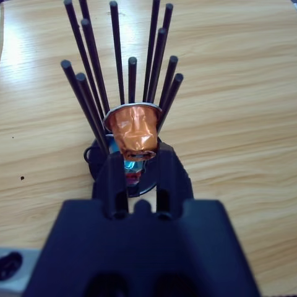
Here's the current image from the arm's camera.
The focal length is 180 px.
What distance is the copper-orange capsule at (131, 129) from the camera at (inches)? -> It's about 4.3 inches away.
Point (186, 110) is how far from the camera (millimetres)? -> Somewhere near 298 millimetres.
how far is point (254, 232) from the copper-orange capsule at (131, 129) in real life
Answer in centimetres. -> Roughly 24.2 centimetres in a straight line.
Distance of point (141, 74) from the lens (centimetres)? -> 31.1 centimetres, roughly.
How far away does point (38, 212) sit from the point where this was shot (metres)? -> 0.235 metres or so.
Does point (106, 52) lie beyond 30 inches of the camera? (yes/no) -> No.
